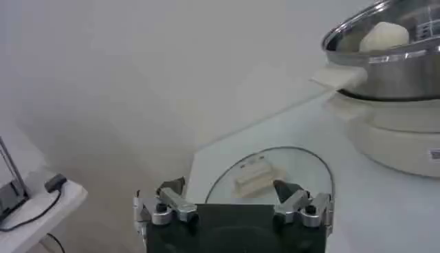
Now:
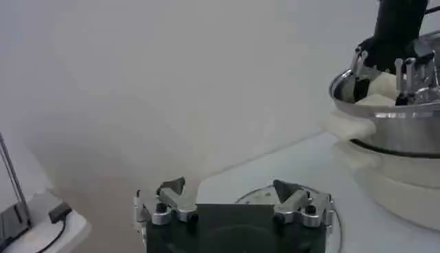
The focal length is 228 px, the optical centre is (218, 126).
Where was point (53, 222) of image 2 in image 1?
[49, 191]
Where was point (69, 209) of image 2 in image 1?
[64, 179]
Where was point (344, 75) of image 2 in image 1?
[337, 30]
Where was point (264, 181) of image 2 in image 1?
[258, 146]
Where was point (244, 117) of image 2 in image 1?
[237, 84]
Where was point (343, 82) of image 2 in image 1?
[337, 37]
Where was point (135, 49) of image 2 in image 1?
[119, 15]
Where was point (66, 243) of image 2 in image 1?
[63, 207]
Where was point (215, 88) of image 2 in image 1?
[206, 54]
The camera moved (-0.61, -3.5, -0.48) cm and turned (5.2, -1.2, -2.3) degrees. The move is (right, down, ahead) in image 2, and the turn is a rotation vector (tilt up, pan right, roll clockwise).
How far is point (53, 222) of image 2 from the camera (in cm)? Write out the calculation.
In image 1: (49, 191)
Lens distortion: small
Without the rotation = (49, 191) rotated by (-5.2, 1.2, 2.3) degrees = (49, 206)
Shift in y = 206 - 222 = -16 px
Pixels from centre = 206 - 126 = 80 px
Depth = (focal length · move down - pixels from centre · move ahead) / shift = (228 · (-3.5) - 80 · (-0.48)) / (-16) = (-798 - (-38.4)) / (-16) = -759.6 / (-16) = 47.5 cm
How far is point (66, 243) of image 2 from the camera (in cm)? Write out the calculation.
In image 1: (63, 207)
Lens distortion: small
Without the rotation = (63, 207) rotated by (-5.2, 1.2, 2.3) degrees = (61, 223)
Shift in y = 223 - 243 = -20 px
Pixels from centre = 223 - 126 = 97 px
Depth = (focal length · move down - pixels from centre · move ahead) / shift = (228 · (-3.5) - 97 · (-0.48)) / (-20) = (-798 - (-46.56)) / (-20) = -751.44 / (-20) = 37.6 cm
